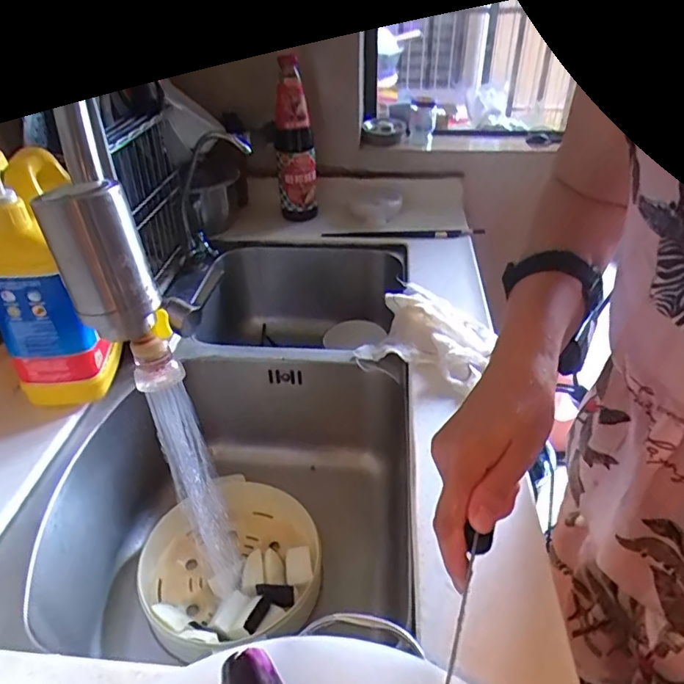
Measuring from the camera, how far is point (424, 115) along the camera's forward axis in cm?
96.9

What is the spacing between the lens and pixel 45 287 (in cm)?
49.6

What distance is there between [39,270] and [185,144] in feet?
1.149

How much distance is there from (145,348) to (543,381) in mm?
300

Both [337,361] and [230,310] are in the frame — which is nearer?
[337,361]

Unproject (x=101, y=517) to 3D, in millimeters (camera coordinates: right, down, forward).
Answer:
(-270, 197, 608)

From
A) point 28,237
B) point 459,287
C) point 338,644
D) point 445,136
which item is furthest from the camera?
point 445,136

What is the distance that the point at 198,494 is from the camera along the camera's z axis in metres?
0.507

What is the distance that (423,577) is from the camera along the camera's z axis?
43.5 centimetres

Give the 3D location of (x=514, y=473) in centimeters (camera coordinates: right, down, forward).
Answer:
(10.3, 7.8, 32.2)

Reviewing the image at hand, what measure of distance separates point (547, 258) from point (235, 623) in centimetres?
47.1

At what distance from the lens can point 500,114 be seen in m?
1.061

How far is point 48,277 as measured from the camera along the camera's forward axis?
49.1cm

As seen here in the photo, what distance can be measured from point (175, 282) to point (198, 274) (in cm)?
3.8

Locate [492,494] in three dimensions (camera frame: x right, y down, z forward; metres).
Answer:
(0.088, 0.088, 0.314)

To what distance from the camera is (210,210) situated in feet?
2.777

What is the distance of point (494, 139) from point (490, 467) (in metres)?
0.891

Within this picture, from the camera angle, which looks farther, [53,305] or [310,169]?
[310,169]

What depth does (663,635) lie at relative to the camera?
0.387 meters

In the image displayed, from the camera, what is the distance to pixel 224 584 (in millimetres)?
606

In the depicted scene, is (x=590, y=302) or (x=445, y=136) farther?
(x=445, y=136)

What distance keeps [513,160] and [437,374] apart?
53.8 cm

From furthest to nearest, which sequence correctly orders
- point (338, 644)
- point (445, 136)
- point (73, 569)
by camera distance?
point (445, 136)
point (73, 569)
point (338, 644)
